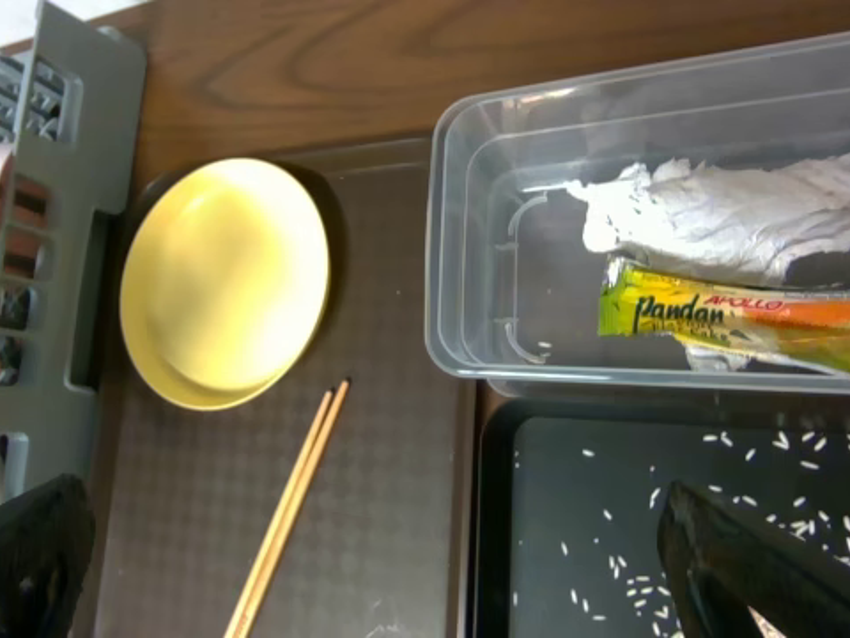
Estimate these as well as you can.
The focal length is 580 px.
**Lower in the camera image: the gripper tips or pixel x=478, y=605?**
pixel x=478, y=605

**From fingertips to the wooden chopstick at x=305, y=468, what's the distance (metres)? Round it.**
0.29 m

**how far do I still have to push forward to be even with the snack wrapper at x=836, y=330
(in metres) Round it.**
0.17 m

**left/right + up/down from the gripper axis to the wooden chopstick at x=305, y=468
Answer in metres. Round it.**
0.04 m to the left and 0.18 m down

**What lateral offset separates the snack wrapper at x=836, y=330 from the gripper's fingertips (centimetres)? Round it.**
21 cm to the right

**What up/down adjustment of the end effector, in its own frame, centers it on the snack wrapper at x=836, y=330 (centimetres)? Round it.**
4 cm down

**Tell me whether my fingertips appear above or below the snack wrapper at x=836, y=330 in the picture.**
below

